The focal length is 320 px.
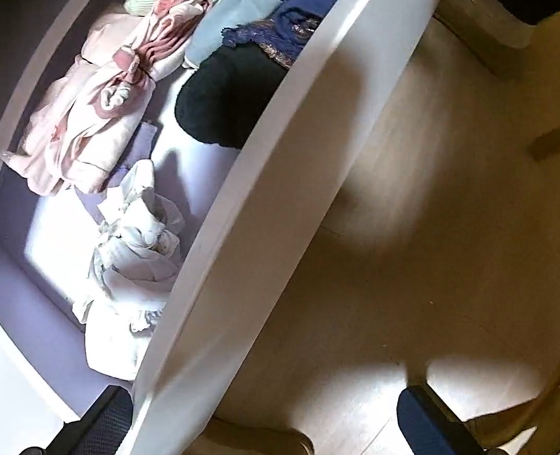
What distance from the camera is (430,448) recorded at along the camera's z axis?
71 millimetres

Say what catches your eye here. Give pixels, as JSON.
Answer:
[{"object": "white drawer", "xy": [272, 219]}, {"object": "wooden floor", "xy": [429, 240]}, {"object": "white crumpled cloth", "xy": [136, 262]}, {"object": "navy garment", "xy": [299, 15]}, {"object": "pink garment", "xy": [99, 104]}]

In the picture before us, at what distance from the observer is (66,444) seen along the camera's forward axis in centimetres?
5.4

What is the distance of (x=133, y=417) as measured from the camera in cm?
8.9

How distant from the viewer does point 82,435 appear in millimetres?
59

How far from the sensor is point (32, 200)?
200 millimetres
